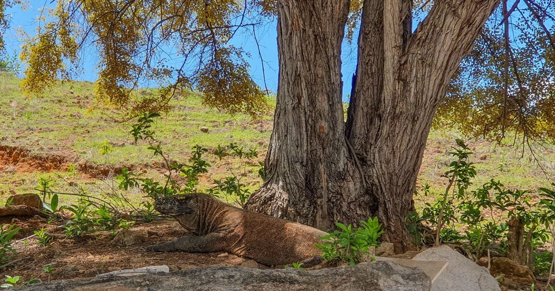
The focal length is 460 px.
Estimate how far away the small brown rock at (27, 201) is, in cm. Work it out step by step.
Edges: (7, 199), (42, 203)
True size ≈ 38.0 cm
Size in the image = √((42 - 7)² + (203 - 199)²) = 35 px
Depth = focal length × true size / size in the image = 460 × 38.0 / 35 = 499.4 cm
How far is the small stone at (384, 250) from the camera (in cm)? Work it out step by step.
Edges: (375, 249), (394, 249)
True size ≈ 14.8 cm
Size in the image = 394 - 375 = 19 px
Depth = focal length × true size / size in the image = 460 × 14.8 / 19 = 358.3 cm
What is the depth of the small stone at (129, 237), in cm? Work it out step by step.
Edges: (113, 239), (146, 237)
True size ≈ 28.4 cm
Size in the image = √((146 - 113)² + (239 - 237)²) = 33 px
Depth = focal length × true size / size in the image = 460 × 28.4 / 33 = 395.9 cm
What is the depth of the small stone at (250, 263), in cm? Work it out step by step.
Edges: (241, 263), (260, 265)
True size ≈ 14.7 cm
Size in the image = √((260 - 241)² + (265 - 263)²) = 19 px
Depth = focal length × true size / size in the image = 460 × 14.7 / 19 = 355.9 cm
